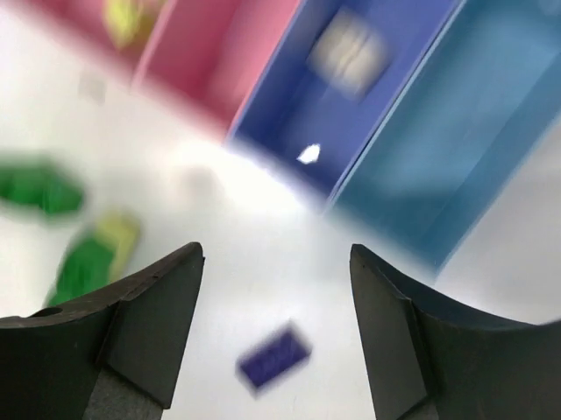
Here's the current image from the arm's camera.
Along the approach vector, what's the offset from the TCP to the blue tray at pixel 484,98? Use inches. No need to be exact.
About 5 inches along the axis.

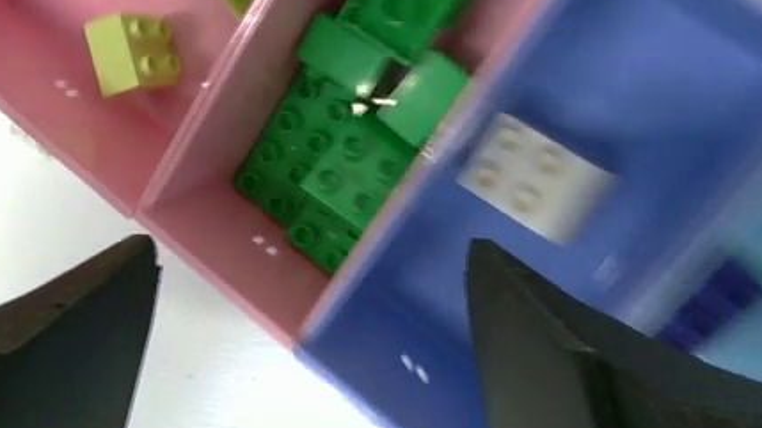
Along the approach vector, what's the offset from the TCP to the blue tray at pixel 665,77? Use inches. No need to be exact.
About 4 inches along the axis.

